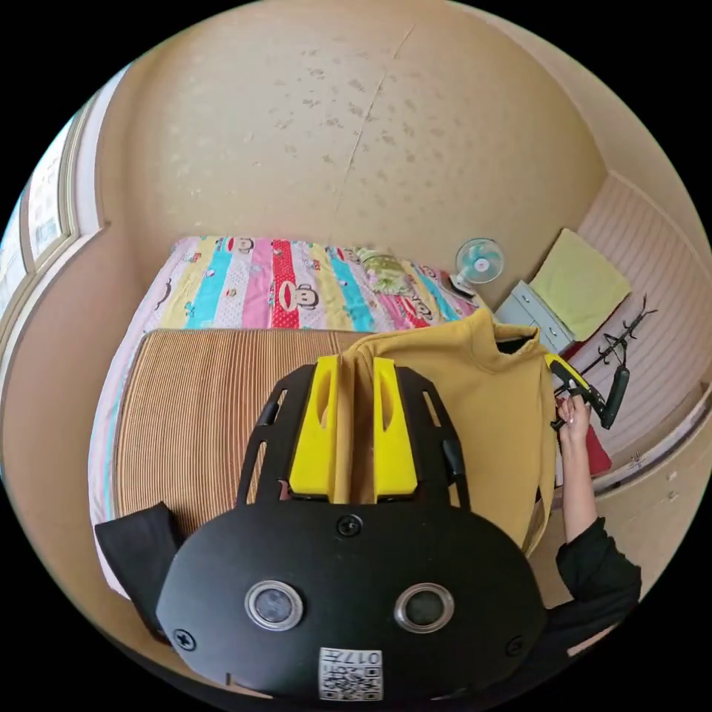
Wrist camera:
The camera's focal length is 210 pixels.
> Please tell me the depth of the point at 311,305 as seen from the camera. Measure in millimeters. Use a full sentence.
Measured from the camera, the point at 311,305 is 909 mm away.
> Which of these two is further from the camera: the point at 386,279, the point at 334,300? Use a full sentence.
Ranking the point at 386,279 and the point at 334,300 by depth, the farther comes out as the point at 386,279.
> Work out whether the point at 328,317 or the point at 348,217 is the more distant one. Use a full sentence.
Comparing how far the point at 328,317 and the point at 348,217 are from the camera, the farther is the point at 348,217.
